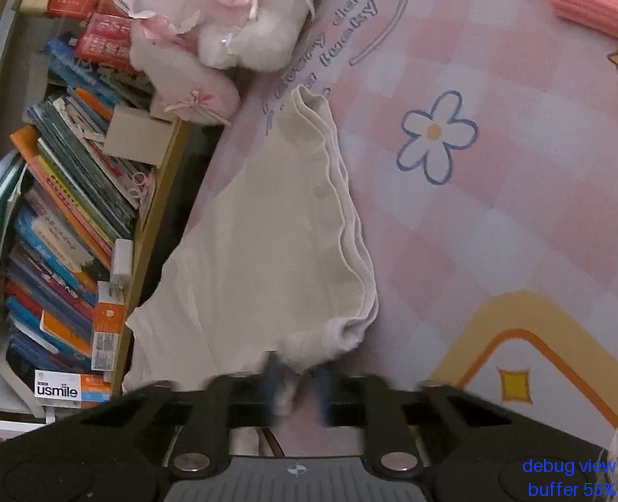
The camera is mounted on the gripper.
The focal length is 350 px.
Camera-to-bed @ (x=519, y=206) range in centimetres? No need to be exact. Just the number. 11
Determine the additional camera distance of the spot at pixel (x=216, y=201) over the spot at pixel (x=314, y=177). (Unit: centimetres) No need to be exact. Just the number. 11
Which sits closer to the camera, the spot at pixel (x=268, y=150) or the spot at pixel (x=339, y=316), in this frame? spot at pixel (x=339, y=316)
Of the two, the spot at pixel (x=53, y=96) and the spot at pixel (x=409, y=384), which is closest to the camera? spot at pixel (x=409, y=384)
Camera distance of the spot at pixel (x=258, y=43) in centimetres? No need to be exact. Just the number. 22
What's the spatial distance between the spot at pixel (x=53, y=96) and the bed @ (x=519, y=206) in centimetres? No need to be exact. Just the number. 46
